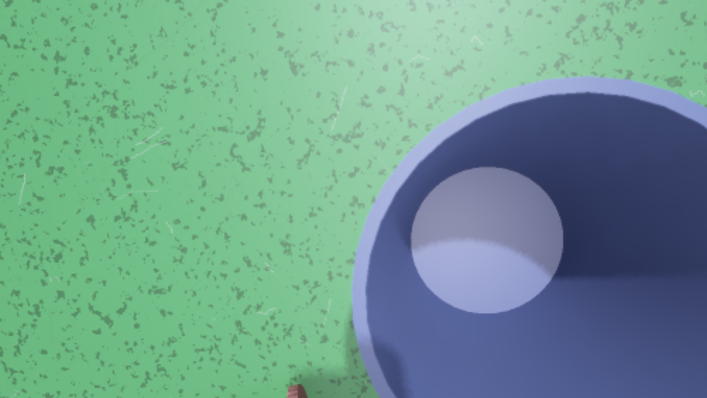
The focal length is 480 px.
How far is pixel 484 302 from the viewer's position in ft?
0.613

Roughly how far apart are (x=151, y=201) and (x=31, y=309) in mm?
76

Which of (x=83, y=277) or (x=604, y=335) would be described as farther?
(x=83, y=277)

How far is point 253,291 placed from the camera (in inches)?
7.77

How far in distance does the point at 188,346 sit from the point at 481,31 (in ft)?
0.569

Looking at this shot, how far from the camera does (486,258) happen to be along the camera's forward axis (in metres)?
0.186

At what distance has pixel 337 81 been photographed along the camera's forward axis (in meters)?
0.190

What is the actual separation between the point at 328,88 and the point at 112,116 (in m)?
0.091

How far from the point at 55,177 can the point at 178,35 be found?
3.16 inches

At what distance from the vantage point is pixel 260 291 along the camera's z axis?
7.77 inches

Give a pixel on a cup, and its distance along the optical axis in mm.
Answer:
(576, 284), 169 mm

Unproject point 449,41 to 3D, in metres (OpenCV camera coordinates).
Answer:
(0.036, -0.059, 0.187)

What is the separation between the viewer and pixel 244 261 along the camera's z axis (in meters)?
0.197

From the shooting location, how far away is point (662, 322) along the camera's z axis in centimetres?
12.8

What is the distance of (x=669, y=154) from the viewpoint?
11.1cm

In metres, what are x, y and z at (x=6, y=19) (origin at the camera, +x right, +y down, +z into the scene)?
(-0.146, -0.075, 0.199)
